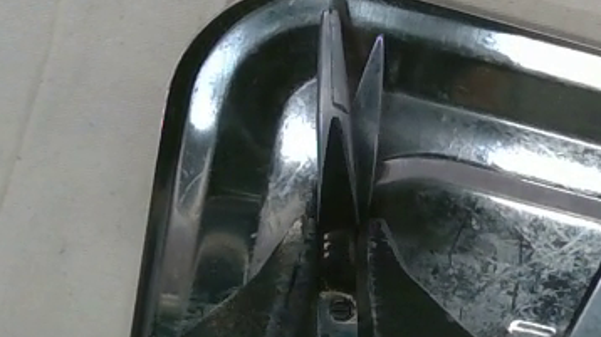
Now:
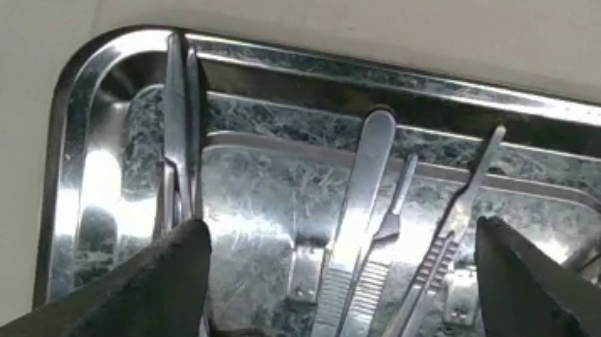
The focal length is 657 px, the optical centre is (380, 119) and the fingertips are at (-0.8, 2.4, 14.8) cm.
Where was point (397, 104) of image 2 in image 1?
out of view
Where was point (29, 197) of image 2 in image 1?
[126, 218]
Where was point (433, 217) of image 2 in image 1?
out of view
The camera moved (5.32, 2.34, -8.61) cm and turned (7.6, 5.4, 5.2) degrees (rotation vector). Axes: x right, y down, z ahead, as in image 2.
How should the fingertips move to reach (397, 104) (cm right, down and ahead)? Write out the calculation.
In image 1: out of view, so can't triangulate
Depth by eye: about 23.1 cm
Right of the camera = (x - centre x) * depth / focal length = (397 - 380) * 23.1 / 657 = 0.6 cm
Down from the camera = (y - centre y) * depth / focal length = (104 - 119) * 23.1 / 657 = -0.5 cm
Offset = (right, down, depth) - fingertips = (0.6, -0.5, 23.1) - (-0.8, 2.4, 14.8) = (1.4, -2.9, 8.3) cm
Between the fingers? no
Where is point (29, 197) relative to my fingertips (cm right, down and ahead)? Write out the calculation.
In image 1: (126, 218)
Lens distortion: small
Without the rotation = (126, 218) rotated by (-7.6, -5.4, -5.2) degrees = (57, 343)
Shift in y = 343 - 197 = 146 px
Pixels from centre = 343 - 119 = 224 px
Depth = (focal length * move down - pixels from centre * move ahead) / shift = (657 * 2.34 - 224 * (-8.61)) / 146 = (1537.38 - (-1928.64)) / 146 = 3466.02 / 146 = 23.7 cm
Right of the camera: about -12.8 cm
Down from the camera: about 2.8 cm
Offset = (right, down, depth) - fingertips = (-12.8, 2.8, 23.7) - (-0.8, 2.4, 14.8) = (-12.0, 0.4, 8.9) cm
Between the fingers? no
